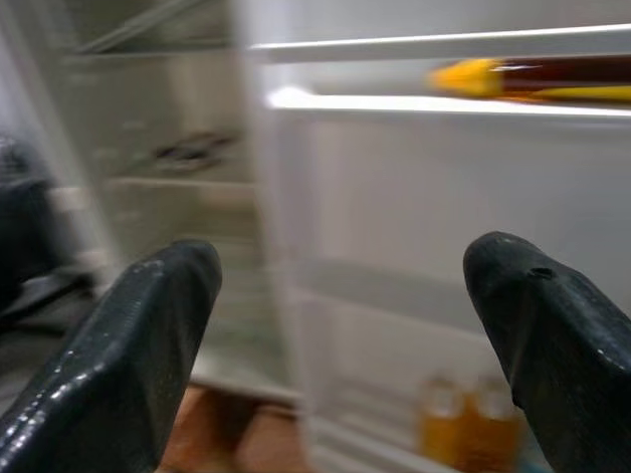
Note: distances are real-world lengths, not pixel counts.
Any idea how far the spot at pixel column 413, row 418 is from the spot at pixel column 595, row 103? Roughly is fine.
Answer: 18 inches
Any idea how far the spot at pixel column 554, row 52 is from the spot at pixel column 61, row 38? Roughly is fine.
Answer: 26 inches
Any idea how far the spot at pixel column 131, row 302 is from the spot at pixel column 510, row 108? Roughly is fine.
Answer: 11 inches
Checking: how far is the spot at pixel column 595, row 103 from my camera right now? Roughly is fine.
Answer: 10 inches
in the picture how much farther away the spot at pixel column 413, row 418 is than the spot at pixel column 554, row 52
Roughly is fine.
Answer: 12 inches
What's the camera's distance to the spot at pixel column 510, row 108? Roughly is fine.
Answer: 11 inches
